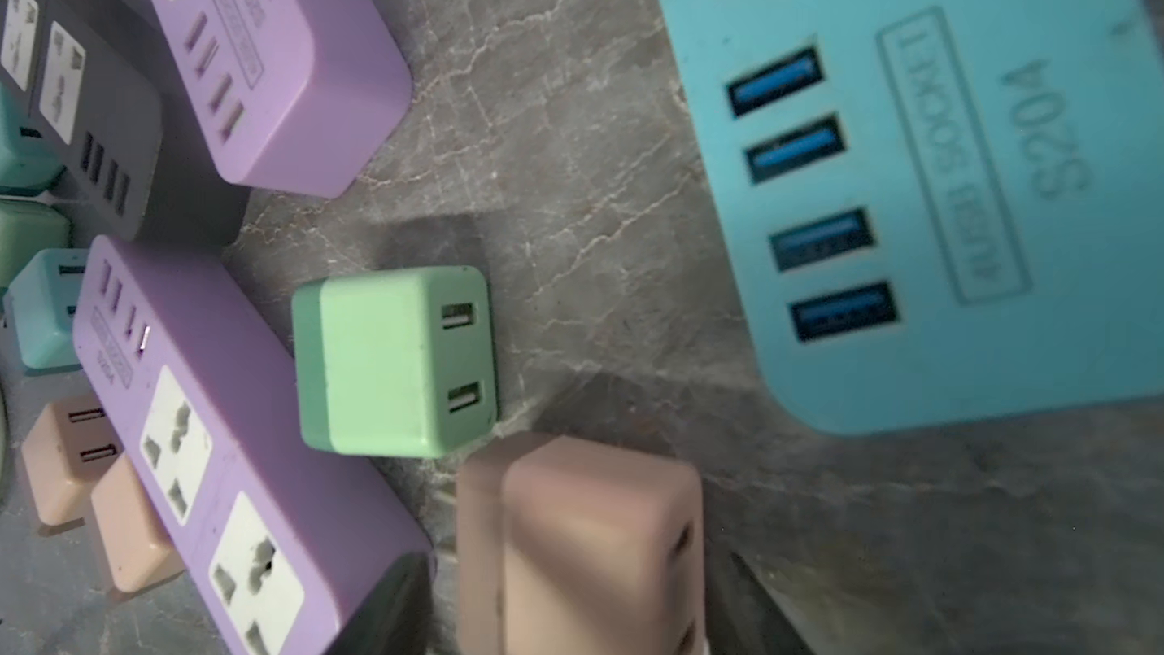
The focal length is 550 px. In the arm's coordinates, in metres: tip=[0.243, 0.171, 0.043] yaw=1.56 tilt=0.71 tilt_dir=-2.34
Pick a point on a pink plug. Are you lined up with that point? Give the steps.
Pink plug: at (579, 604)
Where the gripper would land if lowered vertically: (564, 579)
Error right in the picture ≈ 0.002 m
Error up in the picture ≈ -0.003 m
Picture right, in the arm's axes = (cos(yaw), sin(yaw)) = (cos(1.56), sin(1.56)) = (0.011, 1.000)
Picture up, in the arm's axes = (-sin(yaw), cos(yaw)) = (-1.000, 0.011)
Move = error right · picture right + error up · picture up = 0.002 · (0.011, 1.000) + (-0.003) · (-1.000, 0.011) = (0.003, 0.002) m
Goal = tip + move = (0.243, 0.171) + (0.003, 0.002) = (0.246, 0.173) m
Distance to move = √(0.003² + 0.002²) = 0.004 m
Lined up (within 0.02 m)? 0.004 < 0.02, so yes
